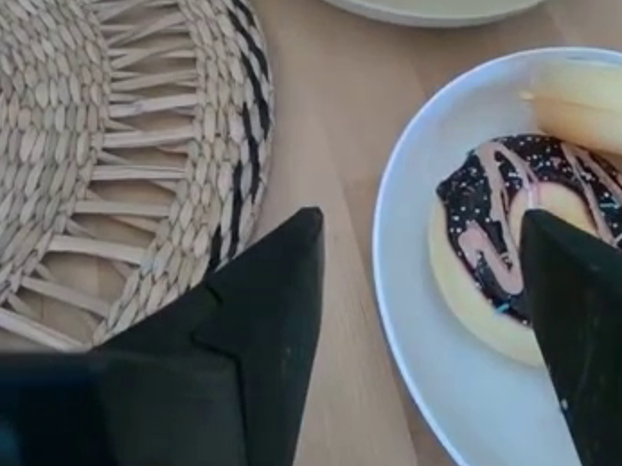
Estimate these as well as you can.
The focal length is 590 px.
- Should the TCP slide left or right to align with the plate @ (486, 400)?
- right
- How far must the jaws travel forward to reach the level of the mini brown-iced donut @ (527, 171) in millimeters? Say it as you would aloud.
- ninety-seven millimetres
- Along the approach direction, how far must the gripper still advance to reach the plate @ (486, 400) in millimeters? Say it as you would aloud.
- fifty-two millimetres
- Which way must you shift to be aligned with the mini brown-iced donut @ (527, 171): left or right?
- right
